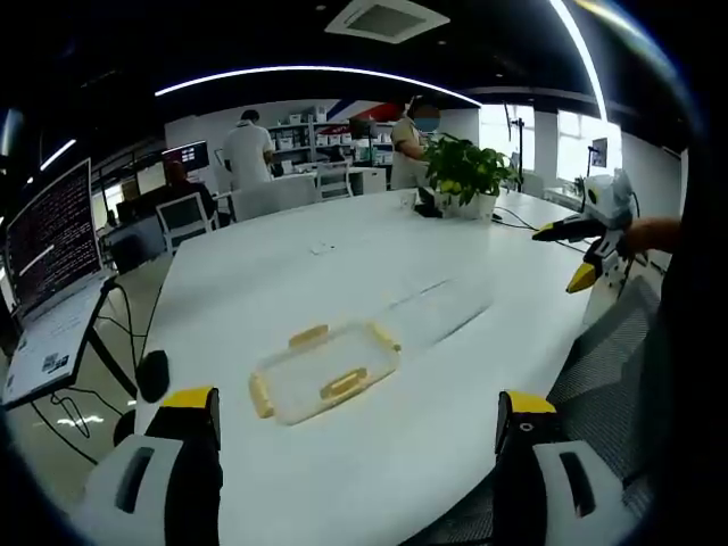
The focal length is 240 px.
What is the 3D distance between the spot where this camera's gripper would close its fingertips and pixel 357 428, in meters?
0.144

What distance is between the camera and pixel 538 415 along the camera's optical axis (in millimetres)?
67

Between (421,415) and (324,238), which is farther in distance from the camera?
(324,238)

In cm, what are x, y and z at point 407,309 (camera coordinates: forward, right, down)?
(39.5, 7.9, 4.7)

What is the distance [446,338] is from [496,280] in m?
0.228

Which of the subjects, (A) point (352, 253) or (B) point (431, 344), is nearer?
(B) point (431, 344)

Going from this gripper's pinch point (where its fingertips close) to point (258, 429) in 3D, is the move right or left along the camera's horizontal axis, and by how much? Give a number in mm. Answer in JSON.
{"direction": "left", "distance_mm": 111}

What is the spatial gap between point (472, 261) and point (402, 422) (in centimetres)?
43.8

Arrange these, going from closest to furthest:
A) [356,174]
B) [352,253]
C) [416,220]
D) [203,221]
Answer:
[352,253] < [416,220] < [203,221] < [356,174]

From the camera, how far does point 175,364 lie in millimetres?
288

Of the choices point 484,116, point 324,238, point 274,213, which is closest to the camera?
point 324,238

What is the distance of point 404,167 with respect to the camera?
1.599 metres

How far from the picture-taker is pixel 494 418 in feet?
0.688

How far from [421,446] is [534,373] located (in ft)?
0.618

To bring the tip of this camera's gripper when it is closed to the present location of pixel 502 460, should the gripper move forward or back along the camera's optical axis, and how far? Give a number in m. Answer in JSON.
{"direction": "back", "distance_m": 0.072}

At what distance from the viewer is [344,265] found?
54.7cm

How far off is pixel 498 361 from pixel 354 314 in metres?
0.237

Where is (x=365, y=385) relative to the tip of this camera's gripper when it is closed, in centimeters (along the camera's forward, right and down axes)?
(14.3, 0.9, 7.2)

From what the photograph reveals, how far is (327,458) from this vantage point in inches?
7.51

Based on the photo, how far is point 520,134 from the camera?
157.8 centimetres

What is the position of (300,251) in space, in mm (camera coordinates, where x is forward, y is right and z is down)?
(633, -160, -80)

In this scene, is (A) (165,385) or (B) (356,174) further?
(B) (356,174)

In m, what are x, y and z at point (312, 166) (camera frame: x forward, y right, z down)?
(4.297, -0.943, -2.260)

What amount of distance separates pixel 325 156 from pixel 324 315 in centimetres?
601.1

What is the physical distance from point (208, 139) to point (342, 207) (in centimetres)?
540.8

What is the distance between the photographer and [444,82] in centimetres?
406.6

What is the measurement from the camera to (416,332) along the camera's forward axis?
1.139 ft
